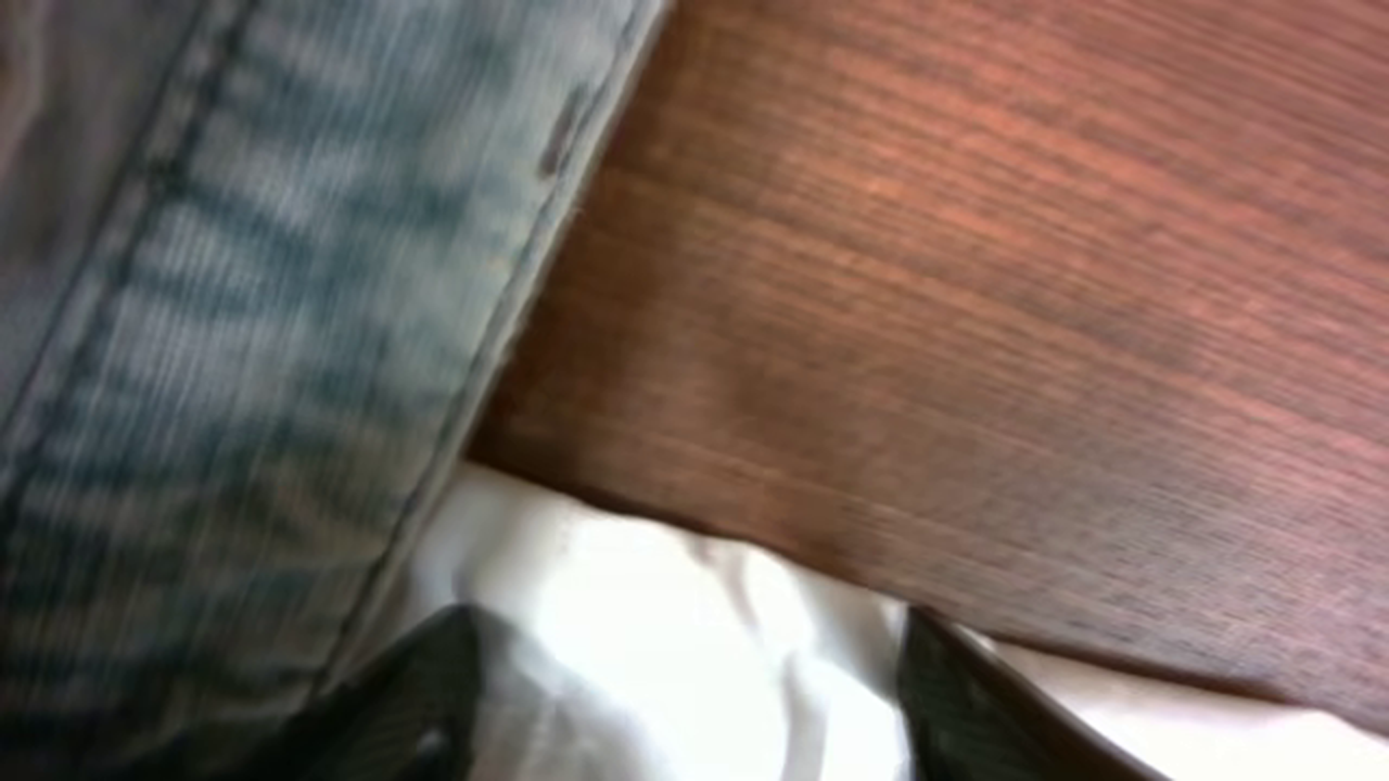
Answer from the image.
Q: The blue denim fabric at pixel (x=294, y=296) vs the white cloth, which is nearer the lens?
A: the blue denim fabric
